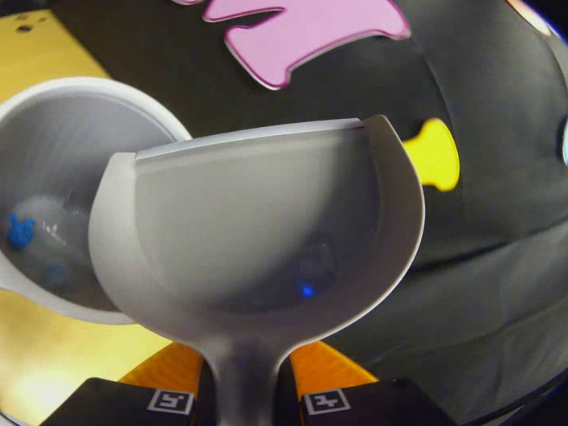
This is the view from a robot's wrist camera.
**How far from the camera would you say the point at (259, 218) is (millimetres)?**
about 156 millimetres

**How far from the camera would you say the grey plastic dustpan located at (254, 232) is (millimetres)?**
about 155 millimetres

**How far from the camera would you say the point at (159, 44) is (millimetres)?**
about 332 millimetres

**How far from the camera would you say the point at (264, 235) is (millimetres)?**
about 155 millimetres

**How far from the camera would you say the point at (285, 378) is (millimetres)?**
about 82 millimetres

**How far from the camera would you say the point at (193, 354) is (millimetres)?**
about 96 millimetres

